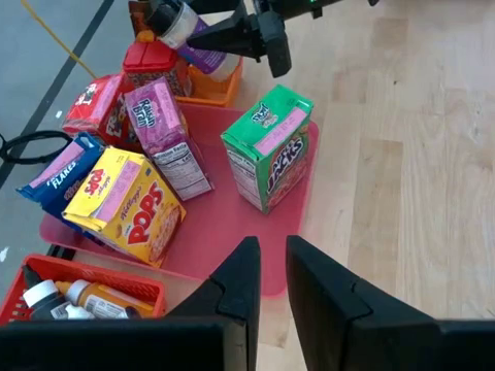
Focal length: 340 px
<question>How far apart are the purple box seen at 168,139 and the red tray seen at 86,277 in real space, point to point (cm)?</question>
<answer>~16.8 cm</answer>
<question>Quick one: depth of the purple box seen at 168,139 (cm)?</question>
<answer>~28.8 cm</answer>
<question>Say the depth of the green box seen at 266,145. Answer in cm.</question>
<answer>~27.1 cm</answer>
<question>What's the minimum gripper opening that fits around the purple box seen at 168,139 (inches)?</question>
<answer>~1.6 in</answer>
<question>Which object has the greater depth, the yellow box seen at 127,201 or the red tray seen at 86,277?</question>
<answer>the red tray</answer>
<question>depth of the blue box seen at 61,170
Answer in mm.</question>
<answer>~281 mm</answer>
